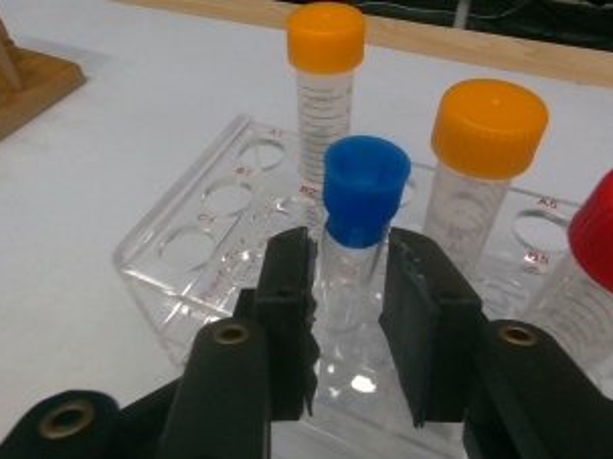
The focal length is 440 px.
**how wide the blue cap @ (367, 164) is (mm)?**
~12 millimetres

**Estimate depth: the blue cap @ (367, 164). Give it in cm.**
~6.7 centimetres

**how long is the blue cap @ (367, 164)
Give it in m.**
~0.018 metres

